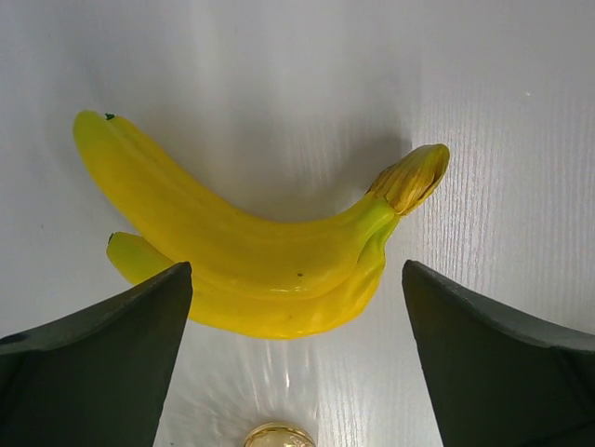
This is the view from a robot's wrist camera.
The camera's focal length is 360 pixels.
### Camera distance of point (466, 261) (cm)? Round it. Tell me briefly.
Roughly 24 cm from the viewpoint.

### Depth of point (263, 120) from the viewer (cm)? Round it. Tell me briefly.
Estimated at 22 cm.

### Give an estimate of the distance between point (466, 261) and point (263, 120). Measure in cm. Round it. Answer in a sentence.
It's about 16 cm.

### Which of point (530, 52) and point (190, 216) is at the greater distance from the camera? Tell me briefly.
Looks like point (530, 52).

